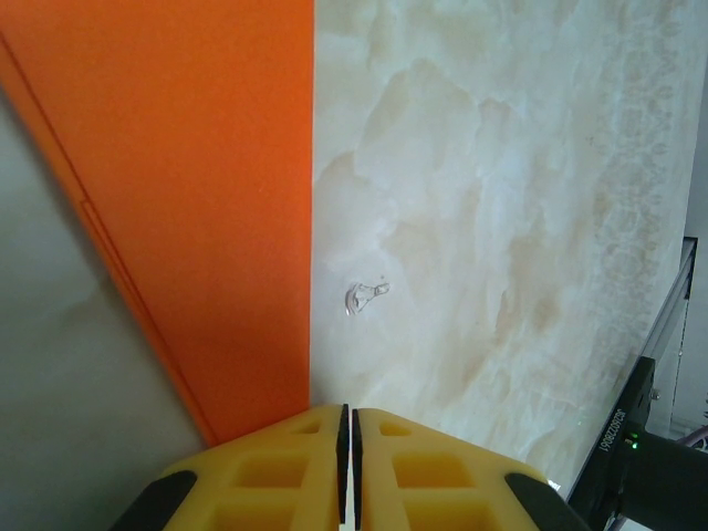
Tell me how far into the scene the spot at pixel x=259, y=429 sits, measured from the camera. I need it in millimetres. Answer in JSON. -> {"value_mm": 79}
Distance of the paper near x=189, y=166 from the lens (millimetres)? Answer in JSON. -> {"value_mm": 62}
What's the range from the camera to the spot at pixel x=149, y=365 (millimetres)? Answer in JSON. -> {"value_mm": 66}
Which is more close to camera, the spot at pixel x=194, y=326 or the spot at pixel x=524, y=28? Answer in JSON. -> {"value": "spot at pixel x=194, y=326"}
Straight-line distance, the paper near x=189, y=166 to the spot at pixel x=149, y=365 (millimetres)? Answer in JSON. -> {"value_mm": 30}
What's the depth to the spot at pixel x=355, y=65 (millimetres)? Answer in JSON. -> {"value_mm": 85}
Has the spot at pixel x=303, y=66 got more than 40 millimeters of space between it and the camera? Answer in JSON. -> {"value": true}
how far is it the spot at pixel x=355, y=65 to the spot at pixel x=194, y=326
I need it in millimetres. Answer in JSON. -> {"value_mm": 58}
